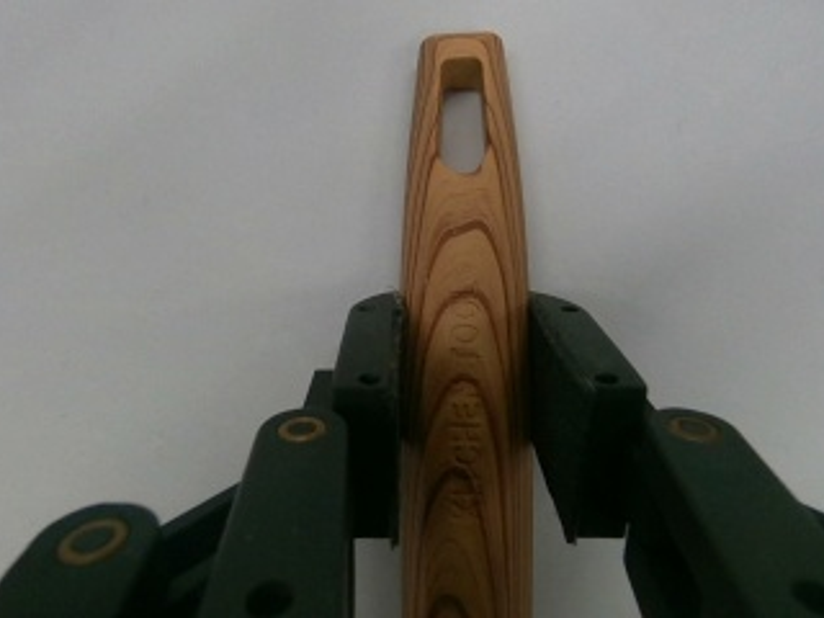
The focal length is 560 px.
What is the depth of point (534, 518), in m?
0.094
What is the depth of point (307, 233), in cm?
11.0
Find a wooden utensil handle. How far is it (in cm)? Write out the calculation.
Pixel: (467, 482)
Edge pixels: (410, 325), (524, 325)
Size in the image = 524 − 410 = 114 px
True size ≈ 1.8 cm
Distance from the camera = focal length × true size / size in the image = 560 × 1.8 / 114 = 8.8 cm
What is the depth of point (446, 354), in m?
0.087
